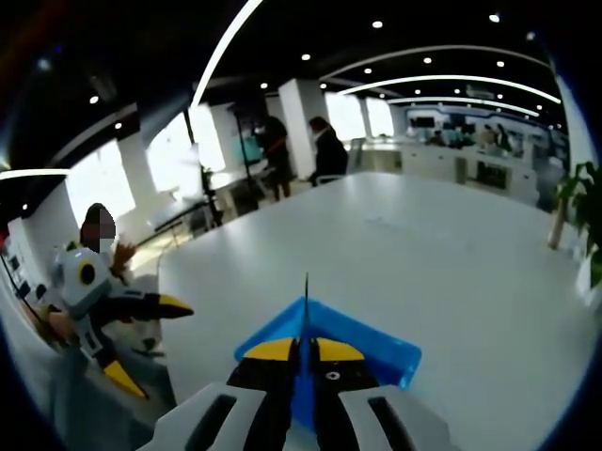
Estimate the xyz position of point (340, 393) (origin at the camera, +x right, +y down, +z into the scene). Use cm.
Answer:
(1.3, 5.1, 5.2)

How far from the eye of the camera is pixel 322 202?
752mm

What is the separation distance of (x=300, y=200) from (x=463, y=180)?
265.2 cm

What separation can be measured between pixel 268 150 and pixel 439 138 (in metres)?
4.24

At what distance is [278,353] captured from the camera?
0.263 feet

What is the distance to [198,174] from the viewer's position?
28.07 inches

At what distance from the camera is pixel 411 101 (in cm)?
403.5

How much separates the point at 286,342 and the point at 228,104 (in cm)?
448.2

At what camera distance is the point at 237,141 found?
1.79 metres

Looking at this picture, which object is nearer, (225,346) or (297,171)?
(225,346)

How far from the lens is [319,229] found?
548 millimetres

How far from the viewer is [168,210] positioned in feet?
2.56

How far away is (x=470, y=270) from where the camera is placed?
27.9 cm

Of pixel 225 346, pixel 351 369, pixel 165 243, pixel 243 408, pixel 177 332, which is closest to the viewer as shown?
pixel 243 408

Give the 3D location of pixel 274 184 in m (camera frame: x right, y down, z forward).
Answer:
(-0.361, -0.703, 2.389)

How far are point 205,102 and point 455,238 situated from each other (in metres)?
4.44
